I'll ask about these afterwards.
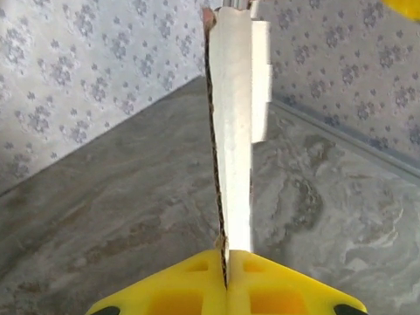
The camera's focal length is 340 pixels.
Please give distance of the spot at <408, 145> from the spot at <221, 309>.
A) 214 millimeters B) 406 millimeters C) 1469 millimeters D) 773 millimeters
D) 773 millimeters
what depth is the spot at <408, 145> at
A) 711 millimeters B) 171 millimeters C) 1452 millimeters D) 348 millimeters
A) 711 millimeters
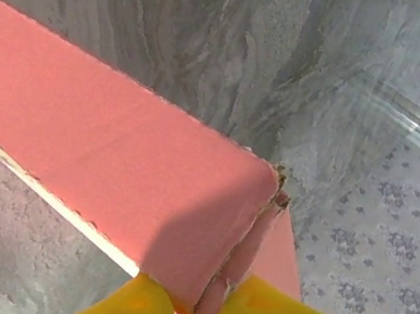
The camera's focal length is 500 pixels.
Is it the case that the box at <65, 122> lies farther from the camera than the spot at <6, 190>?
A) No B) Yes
A) No
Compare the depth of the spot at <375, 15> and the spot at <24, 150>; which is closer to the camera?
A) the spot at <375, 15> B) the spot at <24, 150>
B) the spot at <24, 150>
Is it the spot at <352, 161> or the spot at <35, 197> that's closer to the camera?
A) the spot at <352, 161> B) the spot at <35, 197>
B) the spot at <35, 197>
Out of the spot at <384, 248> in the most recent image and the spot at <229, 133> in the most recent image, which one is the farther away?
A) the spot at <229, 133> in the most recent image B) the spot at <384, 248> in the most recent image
B) the spot at <384, 248> in the most recent image
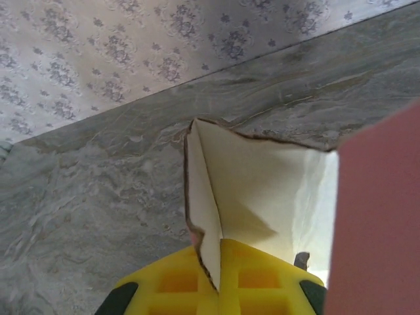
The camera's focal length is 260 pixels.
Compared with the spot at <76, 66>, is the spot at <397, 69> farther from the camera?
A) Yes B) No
B) No
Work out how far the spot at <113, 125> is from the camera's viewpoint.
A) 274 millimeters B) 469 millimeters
B) 469 millimeters
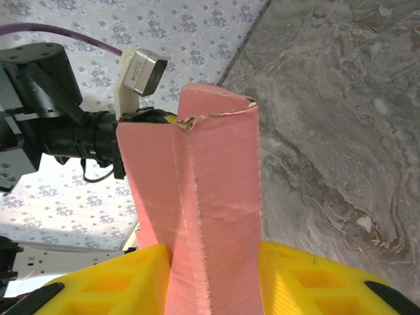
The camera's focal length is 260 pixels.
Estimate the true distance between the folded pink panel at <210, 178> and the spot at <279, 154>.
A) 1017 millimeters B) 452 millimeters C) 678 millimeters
B) 452 millimeters
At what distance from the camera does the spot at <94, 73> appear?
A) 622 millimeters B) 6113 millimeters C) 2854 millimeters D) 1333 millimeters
A) 622 millimeters
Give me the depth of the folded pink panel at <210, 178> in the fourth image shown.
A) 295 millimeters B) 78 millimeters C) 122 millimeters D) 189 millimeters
B) 78 millimeters
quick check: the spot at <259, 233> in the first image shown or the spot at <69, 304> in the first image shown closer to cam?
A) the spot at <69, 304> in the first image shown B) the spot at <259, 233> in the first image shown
A) the spot at <69, 304> in the first image shown
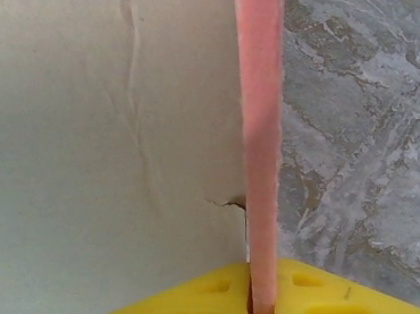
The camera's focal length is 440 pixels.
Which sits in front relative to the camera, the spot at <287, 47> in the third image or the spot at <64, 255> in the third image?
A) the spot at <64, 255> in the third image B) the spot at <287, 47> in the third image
A) the spot at <64, 255> in the third image
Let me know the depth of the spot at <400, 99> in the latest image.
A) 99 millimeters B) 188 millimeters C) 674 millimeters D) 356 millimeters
D) 356 millimeters
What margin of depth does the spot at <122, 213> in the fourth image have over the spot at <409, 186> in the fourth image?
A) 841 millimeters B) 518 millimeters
B) 518 millimeters
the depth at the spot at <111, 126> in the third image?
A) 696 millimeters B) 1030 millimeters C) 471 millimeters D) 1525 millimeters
C) 471 millimeters
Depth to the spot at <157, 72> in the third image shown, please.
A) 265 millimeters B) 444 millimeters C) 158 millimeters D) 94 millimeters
B) 444 millimeters
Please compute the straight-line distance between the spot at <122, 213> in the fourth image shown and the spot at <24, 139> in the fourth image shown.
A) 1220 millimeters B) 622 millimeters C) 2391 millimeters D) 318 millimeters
B) 622 millimeters
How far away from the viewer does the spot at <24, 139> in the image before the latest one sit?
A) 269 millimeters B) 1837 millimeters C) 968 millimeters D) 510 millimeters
A) 269 millimeters
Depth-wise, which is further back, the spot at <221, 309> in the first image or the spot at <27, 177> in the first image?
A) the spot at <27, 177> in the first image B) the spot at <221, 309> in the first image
A) the spot at <27, 177> in the first image
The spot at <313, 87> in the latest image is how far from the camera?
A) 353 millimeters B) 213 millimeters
A) 353 millimeters
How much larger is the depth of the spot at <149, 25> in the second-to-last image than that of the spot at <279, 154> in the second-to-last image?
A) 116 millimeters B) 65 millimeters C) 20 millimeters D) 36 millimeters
A) 116 millimeters
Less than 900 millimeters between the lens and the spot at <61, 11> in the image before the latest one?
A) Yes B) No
A) Yes
